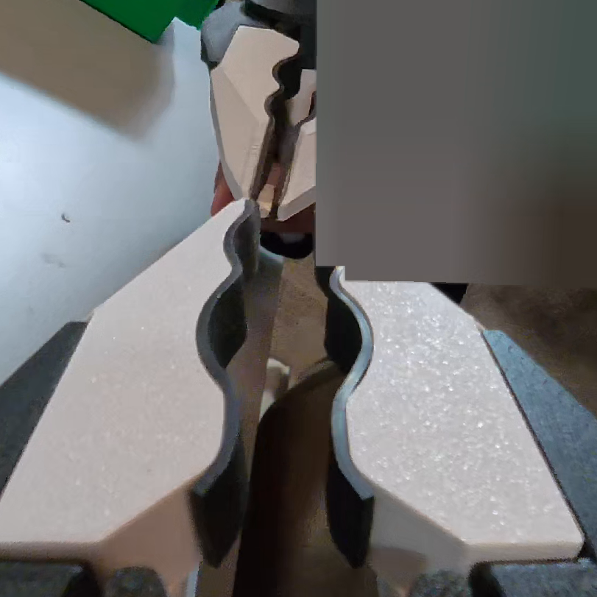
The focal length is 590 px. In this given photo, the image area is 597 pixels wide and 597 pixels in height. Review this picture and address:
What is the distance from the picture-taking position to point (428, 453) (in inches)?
2.96

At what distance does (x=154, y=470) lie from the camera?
0.239 feet

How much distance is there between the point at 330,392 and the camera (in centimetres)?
25.5

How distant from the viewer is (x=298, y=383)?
270 millimetres

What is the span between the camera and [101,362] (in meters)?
0.09

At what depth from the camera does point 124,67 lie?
1.162 feet
